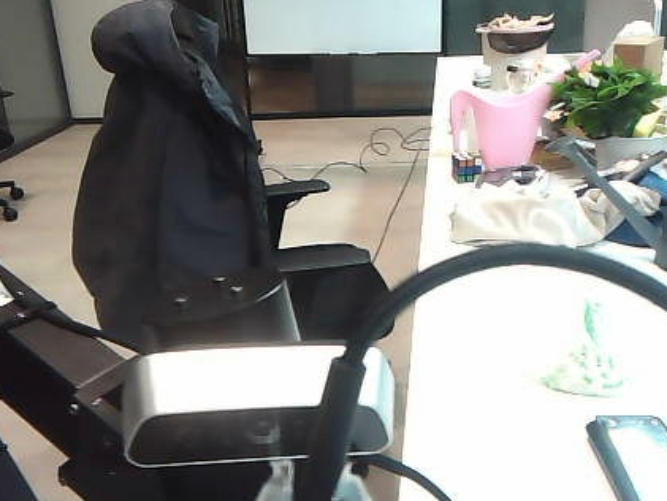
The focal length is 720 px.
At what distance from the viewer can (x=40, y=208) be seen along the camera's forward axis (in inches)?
156.82

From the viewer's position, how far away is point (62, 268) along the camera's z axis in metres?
3.221

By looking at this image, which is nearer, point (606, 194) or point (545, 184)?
point (606, 194)

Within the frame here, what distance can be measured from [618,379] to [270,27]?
334.4cm

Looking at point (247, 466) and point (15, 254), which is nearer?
point (247, 466)

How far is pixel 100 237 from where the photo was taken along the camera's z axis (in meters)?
1.704

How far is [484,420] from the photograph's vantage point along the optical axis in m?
0.838

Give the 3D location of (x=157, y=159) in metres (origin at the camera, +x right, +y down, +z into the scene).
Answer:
(-0.373, -0.195, 1.553)

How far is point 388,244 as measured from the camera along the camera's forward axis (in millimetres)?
3112

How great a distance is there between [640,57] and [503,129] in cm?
67.2

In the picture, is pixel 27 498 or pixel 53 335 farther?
pixel 27 498

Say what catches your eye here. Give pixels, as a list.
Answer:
- black cable [529, 256]

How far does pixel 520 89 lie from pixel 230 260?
1.015 metres

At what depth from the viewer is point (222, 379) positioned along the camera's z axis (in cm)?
20.2

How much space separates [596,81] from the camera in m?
1.504

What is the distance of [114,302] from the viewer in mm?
1685

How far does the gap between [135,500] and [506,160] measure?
4.471 feet

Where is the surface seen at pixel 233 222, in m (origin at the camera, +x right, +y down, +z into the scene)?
(-0.220, -0.062, 1.607)
